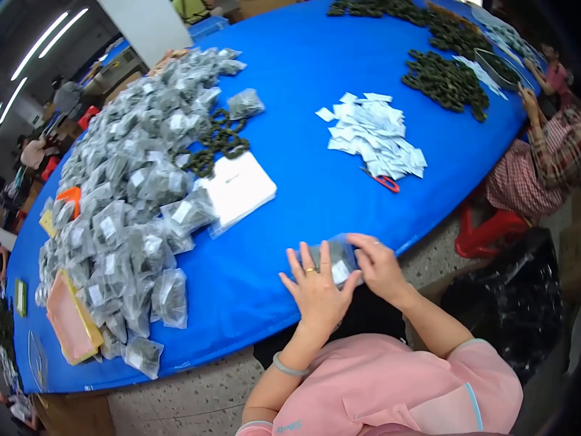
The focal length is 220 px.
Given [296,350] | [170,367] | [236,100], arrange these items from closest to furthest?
[296,350] → [170,367] → [236,100]

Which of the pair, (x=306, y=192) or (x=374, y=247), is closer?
(x=374, y=247)

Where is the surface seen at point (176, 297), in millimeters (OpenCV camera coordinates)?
(-234, 165, 397)

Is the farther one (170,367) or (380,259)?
(170,367)

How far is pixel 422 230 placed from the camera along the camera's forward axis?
0.410 meters

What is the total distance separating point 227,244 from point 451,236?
1.234 metres

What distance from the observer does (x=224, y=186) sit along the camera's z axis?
0.521 m

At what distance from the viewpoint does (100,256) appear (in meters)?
0.384

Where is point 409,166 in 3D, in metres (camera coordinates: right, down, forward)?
(0.275, -0.118, 0.449)

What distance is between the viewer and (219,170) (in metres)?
0.546

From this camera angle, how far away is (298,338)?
33.5 cm

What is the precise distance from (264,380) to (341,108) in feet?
2.144

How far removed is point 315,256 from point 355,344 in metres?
0.202

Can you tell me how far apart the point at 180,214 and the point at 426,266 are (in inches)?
46.78

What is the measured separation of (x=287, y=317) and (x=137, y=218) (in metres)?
0.434

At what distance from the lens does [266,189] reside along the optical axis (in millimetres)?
493

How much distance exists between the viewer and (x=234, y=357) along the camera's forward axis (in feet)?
3.475

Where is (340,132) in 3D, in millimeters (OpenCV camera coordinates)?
(124, -207, 508)

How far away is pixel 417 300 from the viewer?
316 millimetres

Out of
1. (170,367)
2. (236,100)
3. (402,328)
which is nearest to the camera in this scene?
(170,367)

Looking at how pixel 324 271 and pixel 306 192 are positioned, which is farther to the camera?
pixel 306 192

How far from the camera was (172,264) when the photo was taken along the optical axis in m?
0.438

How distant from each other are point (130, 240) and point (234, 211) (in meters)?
0.255
